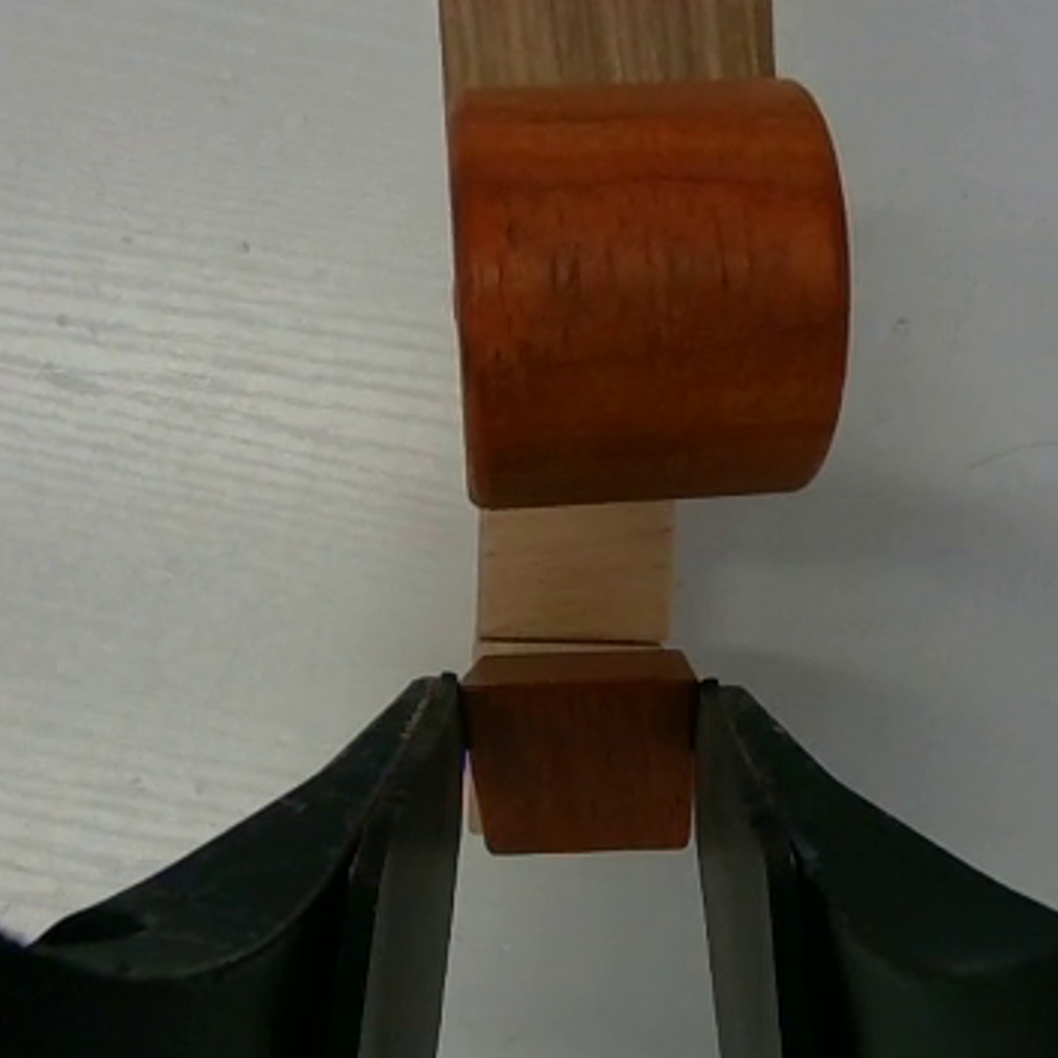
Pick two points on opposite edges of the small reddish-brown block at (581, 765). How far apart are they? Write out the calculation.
True span ≈ 2.8 cm
Opposite edges: (578, 654), (585, 852)
Apparent span = √((585 - 578)² + (852 - 654)²) = 198 px
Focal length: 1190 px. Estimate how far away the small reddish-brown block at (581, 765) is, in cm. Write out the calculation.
Depth = focal length × true span / apparent span = 1190 × 2.8 / 198 = 16.8 cm
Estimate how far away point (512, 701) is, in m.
0.152
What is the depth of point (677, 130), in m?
0.092
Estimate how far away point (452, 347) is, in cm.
20.6
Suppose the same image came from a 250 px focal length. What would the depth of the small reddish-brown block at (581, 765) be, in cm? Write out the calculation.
Depth = focal length × true span / apparent span = 250 × 2.8 / 198 = 3.5 cm
